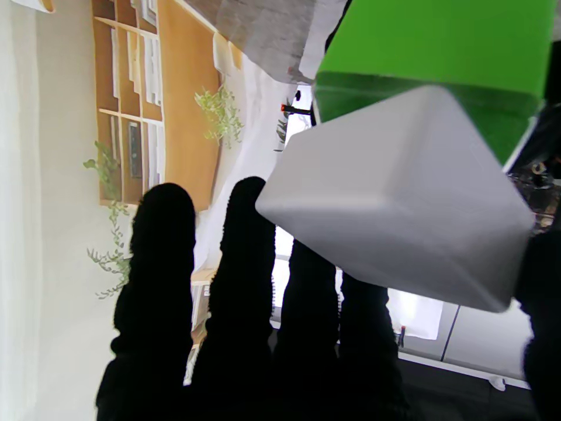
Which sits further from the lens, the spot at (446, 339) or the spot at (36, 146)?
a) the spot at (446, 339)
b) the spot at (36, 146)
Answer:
a
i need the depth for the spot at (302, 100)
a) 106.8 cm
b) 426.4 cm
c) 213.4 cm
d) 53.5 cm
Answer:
a
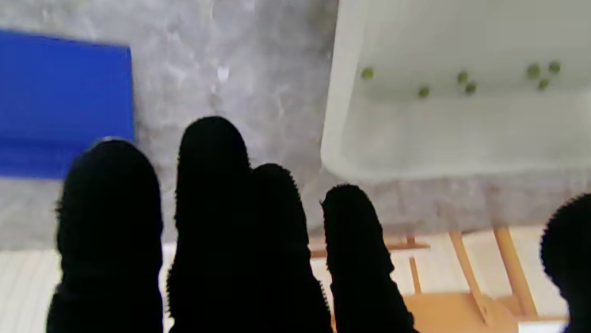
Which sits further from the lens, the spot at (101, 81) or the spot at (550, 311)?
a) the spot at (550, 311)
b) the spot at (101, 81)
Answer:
a
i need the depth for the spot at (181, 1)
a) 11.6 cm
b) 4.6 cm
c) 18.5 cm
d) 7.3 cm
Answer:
c
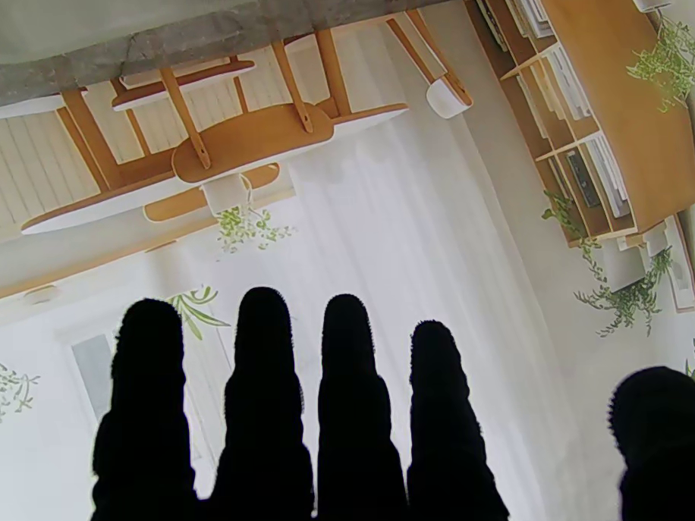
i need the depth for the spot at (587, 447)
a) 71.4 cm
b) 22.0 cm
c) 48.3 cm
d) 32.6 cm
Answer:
c
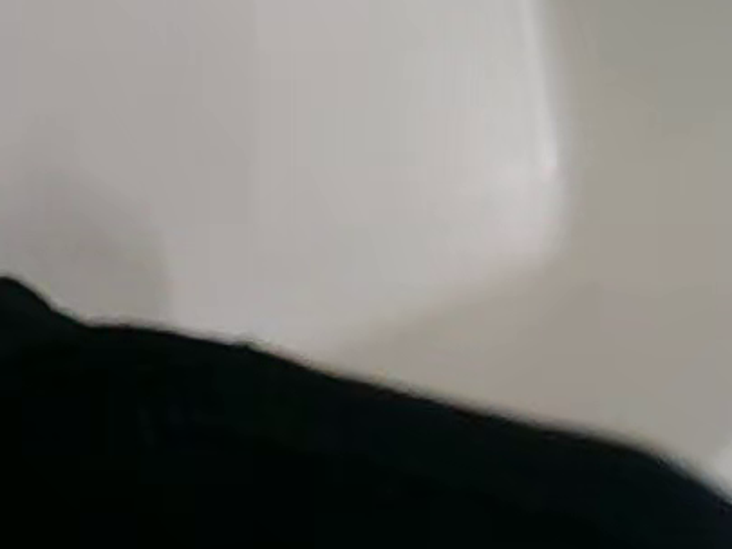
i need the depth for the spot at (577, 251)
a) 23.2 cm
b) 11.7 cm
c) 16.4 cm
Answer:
a
